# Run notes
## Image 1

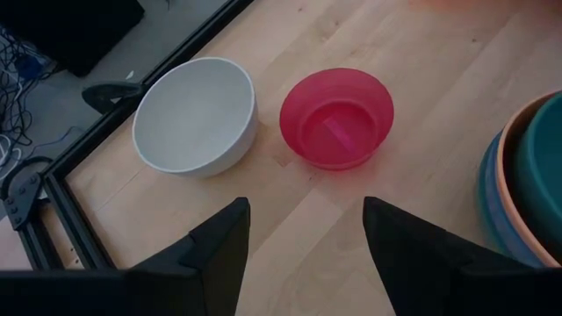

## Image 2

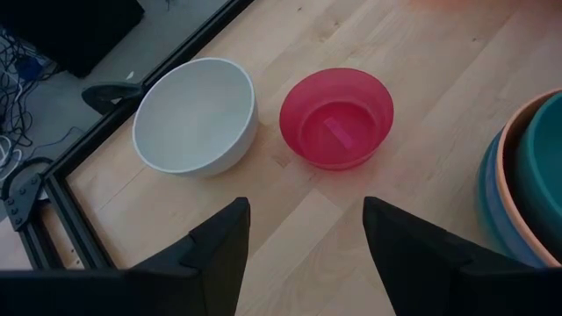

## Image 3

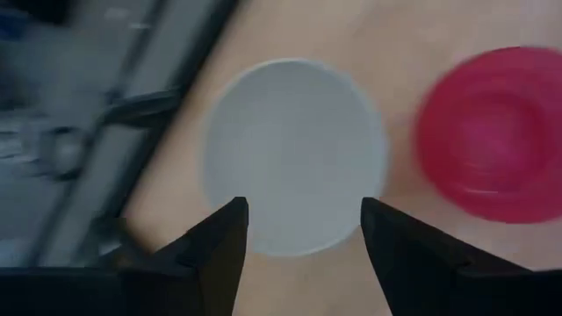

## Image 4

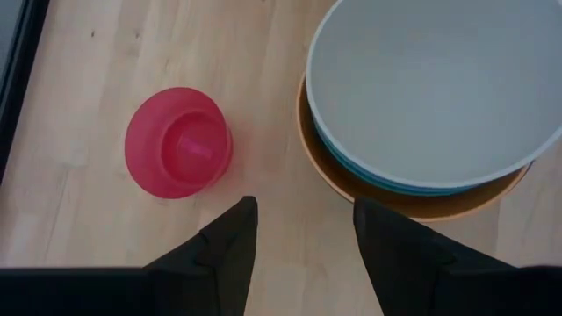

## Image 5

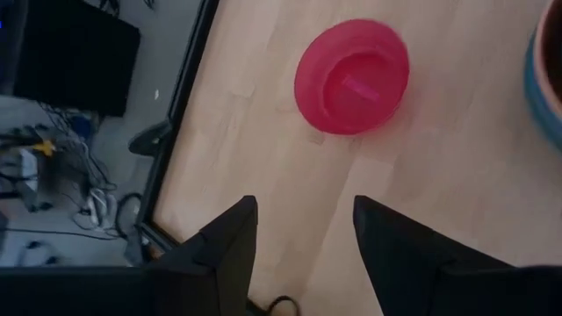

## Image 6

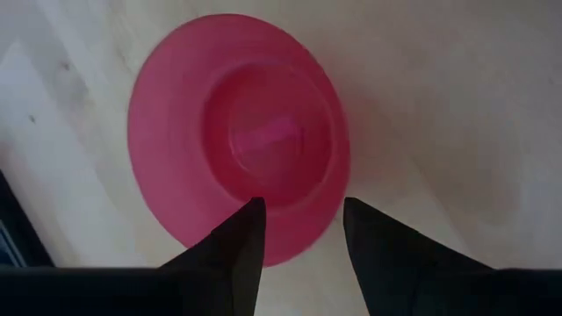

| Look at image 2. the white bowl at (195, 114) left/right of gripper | left |
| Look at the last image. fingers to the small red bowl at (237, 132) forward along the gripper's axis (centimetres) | 7 |
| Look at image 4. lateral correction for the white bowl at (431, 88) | right |
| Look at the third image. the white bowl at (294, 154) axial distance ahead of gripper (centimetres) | 17 |
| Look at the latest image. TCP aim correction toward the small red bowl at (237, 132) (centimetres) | left 4; up 1 |
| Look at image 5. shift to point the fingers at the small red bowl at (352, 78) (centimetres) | right 7; up 3 |
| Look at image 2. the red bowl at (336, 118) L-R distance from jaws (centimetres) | right 5 |
